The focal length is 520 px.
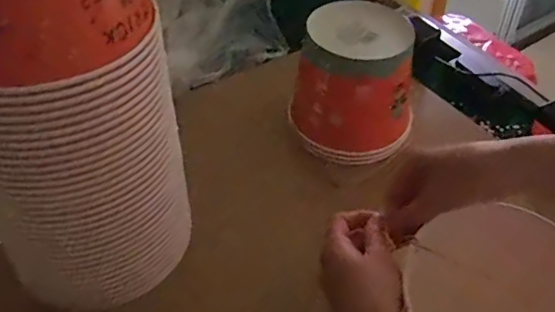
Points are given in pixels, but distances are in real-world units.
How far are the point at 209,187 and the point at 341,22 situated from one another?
0.278 metres

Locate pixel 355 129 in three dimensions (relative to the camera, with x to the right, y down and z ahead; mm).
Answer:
(97, -34, 628)

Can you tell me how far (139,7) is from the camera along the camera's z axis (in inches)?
14.96

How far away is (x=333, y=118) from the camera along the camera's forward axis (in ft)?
2.037

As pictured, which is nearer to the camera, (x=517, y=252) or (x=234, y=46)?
(x=517, y=252)

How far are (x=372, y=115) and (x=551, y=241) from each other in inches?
10.14

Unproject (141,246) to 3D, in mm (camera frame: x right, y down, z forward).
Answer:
(-120, 78, 513)

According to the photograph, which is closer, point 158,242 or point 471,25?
point 158,242

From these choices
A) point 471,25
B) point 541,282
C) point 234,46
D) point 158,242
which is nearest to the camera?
point 541,282

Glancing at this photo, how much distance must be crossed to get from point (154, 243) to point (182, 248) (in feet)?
0.126

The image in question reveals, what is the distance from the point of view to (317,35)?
581 mm

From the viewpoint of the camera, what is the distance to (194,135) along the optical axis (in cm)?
72.3

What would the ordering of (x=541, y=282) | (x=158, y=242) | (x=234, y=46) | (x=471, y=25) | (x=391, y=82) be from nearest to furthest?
(x=541, y=282) < (x=158, y=242) < (x=391, y=82) < (x=234, y=46) < (x=471, y=25)

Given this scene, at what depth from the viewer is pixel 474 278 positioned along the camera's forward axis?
0.413 metres

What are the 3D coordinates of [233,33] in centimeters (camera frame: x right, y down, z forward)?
(-6.4, -18.8, 78.8)

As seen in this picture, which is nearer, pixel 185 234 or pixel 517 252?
pixel 517 252

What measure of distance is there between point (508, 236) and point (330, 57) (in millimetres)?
265

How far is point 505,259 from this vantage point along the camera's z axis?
0.417m

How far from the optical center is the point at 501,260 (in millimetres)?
417

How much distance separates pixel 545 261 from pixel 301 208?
36.1 centimetres

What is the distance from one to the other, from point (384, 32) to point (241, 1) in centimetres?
29.0

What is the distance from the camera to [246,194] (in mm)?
719

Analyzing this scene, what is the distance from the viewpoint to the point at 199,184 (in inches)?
28.03
